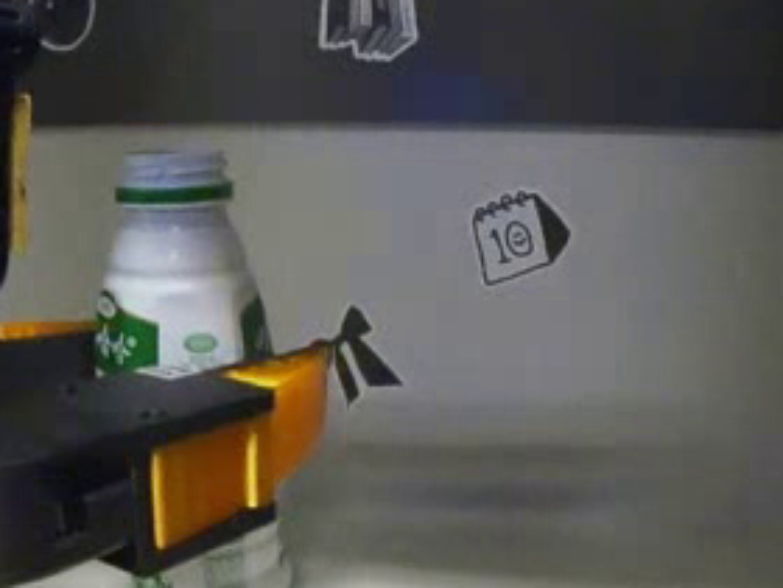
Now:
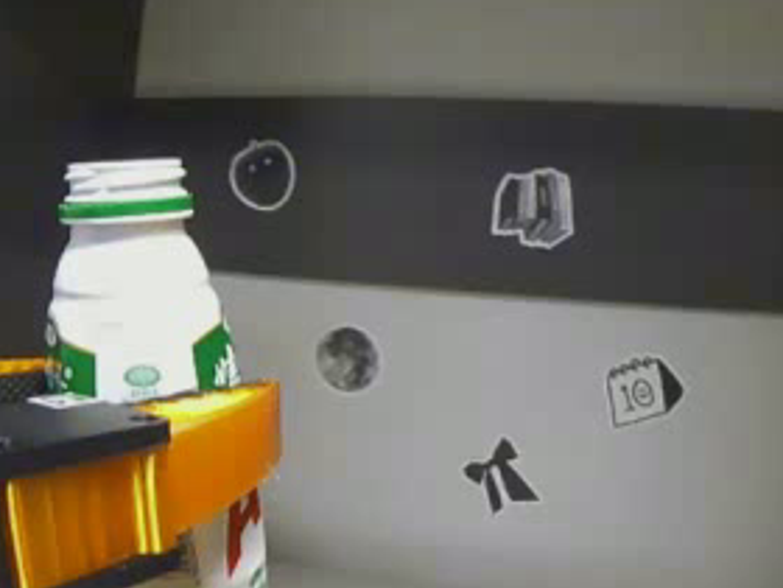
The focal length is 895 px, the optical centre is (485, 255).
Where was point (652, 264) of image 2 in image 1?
[521, 74]
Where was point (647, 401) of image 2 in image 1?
[524, 250]
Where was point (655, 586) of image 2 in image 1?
[542, 491]
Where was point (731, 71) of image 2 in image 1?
out of view
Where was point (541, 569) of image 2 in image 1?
[400, 473]
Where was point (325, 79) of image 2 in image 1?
out of view
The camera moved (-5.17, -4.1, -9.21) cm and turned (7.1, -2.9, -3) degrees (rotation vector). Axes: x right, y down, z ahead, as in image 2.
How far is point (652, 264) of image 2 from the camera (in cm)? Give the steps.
Same point in image 1: (521, 74)
Lens distortion: too large to triangulate
Depth ≈ 45.0 cm
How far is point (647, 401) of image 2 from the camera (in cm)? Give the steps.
Same point in image 1: (524, 250)
Lens distortion: too large to triangulate
Depth ≈ 45.5 cm
